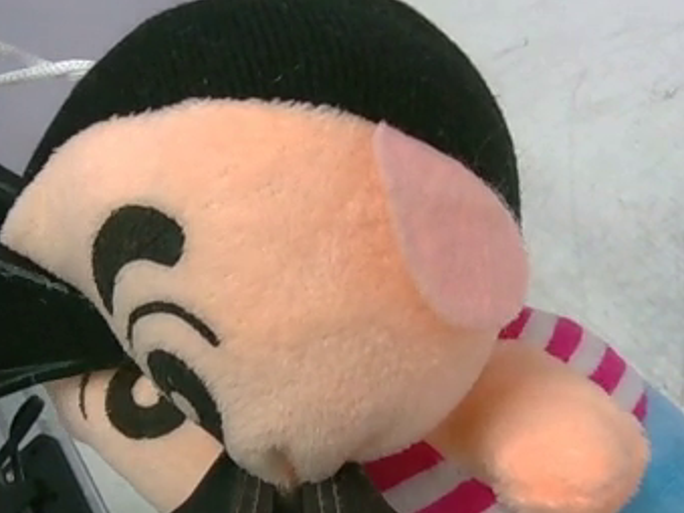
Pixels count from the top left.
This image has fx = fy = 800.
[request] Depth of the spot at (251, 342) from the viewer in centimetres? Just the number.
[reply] 10.9
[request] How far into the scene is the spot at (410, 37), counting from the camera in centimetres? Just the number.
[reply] 12.0
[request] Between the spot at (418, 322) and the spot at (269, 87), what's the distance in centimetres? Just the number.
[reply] 3.8
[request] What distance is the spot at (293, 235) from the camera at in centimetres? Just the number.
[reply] 10.7
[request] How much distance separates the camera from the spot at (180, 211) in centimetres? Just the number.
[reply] 11.2
